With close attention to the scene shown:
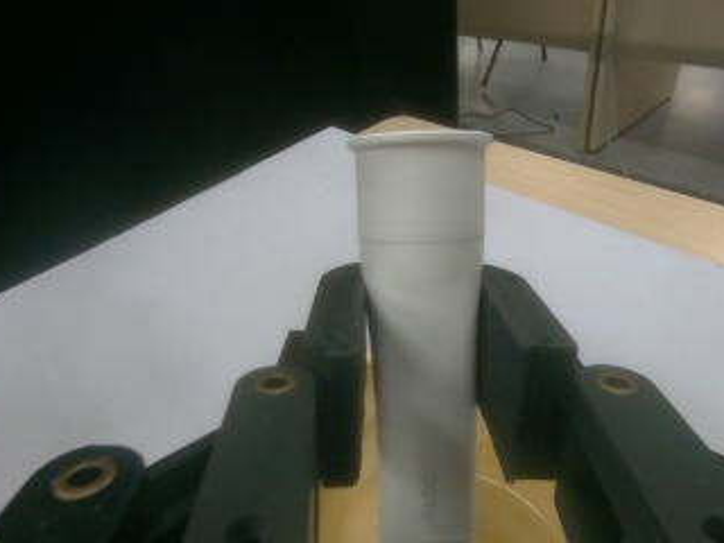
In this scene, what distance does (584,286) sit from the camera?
1.019ft

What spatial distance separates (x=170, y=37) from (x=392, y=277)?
2.255 ft

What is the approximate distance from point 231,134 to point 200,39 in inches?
5.18

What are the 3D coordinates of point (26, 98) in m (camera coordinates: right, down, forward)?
(-0.373, -0.192, 0.552)

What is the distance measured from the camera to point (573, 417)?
0.223 ft

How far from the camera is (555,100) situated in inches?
82.81

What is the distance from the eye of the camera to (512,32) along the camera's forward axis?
70.66 inches

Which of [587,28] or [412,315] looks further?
[587,28]

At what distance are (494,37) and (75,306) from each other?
1.900 m

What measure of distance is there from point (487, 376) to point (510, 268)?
0.862 feet

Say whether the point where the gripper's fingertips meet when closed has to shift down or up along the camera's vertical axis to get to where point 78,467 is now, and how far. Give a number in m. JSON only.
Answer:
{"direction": "down", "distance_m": 0.017}

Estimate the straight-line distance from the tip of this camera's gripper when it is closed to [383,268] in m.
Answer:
0.034

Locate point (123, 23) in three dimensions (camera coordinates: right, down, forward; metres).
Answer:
(-0.289, -0.301, 0.600)

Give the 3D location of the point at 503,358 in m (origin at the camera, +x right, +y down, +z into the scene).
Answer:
(0.023, 0.014, 0.078)

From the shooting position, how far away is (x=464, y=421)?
0.088 metres

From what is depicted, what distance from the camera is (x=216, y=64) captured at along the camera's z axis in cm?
69.5

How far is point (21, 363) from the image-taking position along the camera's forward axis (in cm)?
34.4

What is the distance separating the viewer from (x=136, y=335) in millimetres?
346

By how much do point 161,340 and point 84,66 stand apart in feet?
1.381

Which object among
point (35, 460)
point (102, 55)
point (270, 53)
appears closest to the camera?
point (35, 460)

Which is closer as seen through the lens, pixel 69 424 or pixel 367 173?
pixel 367 173

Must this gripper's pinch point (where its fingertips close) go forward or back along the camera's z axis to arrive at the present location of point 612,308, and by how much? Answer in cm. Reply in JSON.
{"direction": "forward", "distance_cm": 17.9}

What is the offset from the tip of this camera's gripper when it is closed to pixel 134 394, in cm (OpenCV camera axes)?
(-15.1, 6.9, 19.2)

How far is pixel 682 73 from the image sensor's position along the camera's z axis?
2.140 meters

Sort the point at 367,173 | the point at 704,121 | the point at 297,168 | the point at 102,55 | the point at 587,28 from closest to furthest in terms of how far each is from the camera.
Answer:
1. the point at 367,173
2. the point at 297,168
3. the point at 102,55
4. the point at 587,28
5. the point at 704,121

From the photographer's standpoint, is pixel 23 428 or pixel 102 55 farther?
pixel 102 55

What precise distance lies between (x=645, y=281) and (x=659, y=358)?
6.3cm
